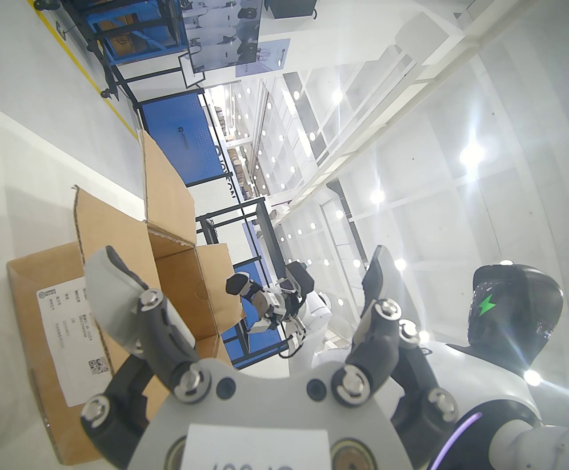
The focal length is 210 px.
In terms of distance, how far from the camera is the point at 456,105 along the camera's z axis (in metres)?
3.77

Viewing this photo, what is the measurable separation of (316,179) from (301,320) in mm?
6116

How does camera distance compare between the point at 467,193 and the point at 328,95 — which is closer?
the point at 467,193

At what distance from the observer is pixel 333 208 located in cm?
657.1

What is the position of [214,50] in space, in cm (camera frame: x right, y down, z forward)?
(-61.1, -198.9, 214.8)

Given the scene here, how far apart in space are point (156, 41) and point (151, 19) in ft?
1.13

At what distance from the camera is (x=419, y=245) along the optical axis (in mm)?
4865

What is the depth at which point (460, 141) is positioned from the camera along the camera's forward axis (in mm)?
3882

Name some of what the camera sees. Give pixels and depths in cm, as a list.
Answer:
- box [173, 209]: 34.4 cm

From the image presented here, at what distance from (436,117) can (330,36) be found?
2660 mm

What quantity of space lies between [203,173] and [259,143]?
11.998ft

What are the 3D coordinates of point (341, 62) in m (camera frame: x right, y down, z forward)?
(1.221, -3.108, 3.595)

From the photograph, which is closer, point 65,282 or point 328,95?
point 65,282

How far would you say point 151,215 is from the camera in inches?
9.92

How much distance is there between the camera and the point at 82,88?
173.5cm

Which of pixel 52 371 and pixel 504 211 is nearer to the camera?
pixel 52 371

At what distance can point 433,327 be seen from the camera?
503.1 cm

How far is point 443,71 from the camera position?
3.62 m
